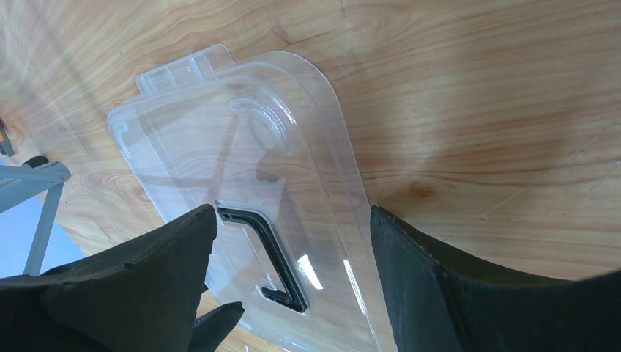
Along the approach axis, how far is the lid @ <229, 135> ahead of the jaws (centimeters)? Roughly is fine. Around 5 centimeters to go.
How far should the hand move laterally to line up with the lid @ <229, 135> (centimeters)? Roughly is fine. 4 centimeters left, approximately.
